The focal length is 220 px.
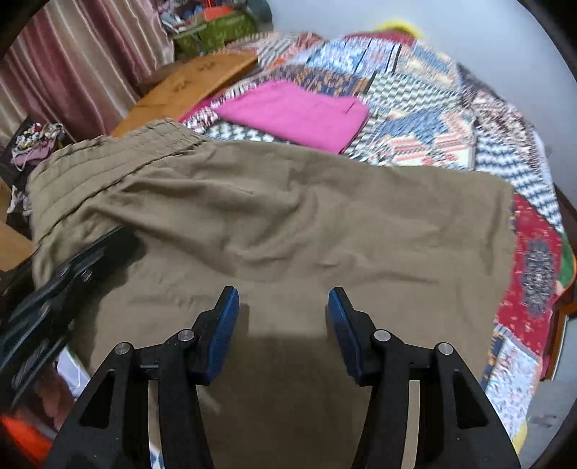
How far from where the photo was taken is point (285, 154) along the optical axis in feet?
0.626

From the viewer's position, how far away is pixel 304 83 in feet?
1.296

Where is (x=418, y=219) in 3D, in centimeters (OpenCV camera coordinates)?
(11.5, -1.7, 16.3)

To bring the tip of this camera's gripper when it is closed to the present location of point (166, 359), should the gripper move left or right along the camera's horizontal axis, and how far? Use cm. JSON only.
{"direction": "left", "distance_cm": 4.1}

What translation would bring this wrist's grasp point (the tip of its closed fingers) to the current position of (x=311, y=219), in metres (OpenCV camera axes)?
(0.021, -0.051, 0.034)

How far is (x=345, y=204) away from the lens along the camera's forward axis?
169 millimetres

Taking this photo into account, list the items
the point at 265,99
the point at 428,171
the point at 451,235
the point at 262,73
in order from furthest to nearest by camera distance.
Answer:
the point at 262,73
the point at 265,99
the point at 428,171
the point at 451,235

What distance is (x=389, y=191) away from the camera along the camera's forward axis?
0.172m

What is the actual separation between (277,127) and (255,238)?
220 mm

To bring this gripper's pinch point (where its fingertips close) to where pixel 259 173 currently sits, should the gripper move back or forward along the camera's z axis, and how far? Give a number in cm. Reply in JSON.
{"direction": "forward", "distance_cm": 5.5}

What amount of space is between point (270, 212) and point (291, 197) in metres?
0.022

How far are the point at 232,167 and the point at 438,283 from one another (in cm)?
19.6

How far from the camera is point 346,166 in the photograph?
0.606ft

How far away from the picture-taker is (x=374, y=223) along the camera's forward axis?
161 millimetres

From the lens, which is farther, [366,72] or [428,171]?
[366,72]

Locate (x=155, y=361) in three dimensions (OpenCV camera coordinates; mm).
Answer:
(-46, 45, 63)

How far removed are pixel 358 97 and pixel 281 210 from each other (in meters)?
0.355

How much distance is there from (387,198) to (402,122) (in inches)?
7.20

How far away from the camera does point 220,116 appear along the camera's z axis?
1.156 feet

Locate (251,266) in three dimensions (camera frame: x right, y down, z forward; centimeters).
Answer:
(-2.0, 1.8, 14.8)

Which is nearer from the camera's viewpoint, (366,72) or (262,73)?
(366,72)

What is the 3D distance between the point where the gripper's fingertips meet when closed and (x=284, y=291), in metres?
0.011

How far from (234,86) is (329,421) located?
0.606 m

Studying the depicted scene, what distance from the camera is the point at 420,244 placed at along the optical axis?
15.5 centimetres

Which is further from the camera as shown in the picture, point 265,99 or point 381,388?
point 265,99

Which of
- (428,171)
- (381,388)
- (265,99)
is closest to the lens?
(381,388)

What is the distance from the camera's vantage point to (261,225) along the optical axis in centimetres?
16.0
